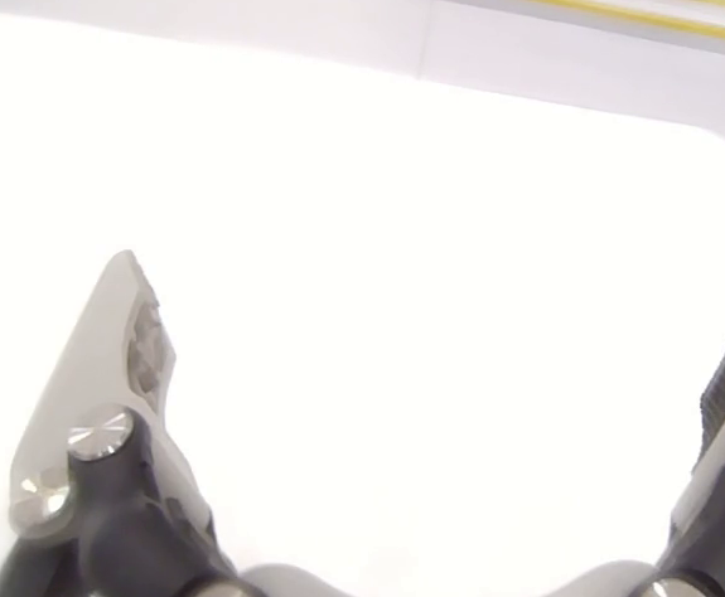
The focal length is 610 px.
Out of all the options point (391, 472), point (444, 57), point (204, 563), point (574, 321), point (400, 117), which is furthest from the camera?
point (444, 57)

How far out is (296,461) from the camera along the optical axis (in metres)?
0.24

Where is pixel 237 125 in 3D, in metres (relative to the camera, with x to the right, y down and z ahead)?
(-0.072, -0.101, 0.361)

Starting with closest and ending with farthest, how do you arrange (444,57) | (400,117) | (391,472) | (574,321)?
1. (391,472)
2. (574,321)
3. (400,117)
4. (444,57)

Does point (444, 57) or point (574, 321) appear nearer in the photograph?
point (574, 321)

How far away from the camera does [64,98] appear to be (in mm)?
367

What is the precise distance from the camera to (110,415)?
9.3 centimetres

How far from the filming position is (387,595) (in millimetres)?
210

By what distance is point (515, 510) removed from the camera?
0.23 m

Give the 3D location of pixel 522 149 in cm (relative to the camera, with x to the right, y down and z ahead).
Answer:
(9.8, -9.2, 36.2)

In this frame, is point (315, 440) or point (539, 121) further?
point (539, 121)

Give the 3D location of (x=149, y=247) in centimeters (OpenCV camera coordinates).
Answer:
(-9.7, -2.4, 30.0)

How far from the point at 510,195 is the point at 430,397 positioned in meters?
0.14

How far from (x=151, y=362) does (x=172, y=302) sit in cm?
17.8

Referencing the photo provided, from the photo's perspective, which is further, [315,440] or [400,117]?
[400,117]

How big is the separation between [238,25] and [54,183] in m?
1.46

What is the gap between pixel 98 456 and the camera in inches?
3.45

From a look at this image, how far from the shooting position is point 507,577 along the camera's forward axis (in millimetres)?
213

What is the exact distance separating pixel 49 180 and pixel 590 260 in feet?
0.91

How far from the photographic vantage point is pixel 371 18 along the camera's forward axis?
1.68 m

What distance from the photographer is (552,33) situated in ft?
5.63

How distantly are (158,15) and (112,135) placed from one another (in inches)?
58.62

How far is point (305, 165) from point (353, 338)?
0.12m
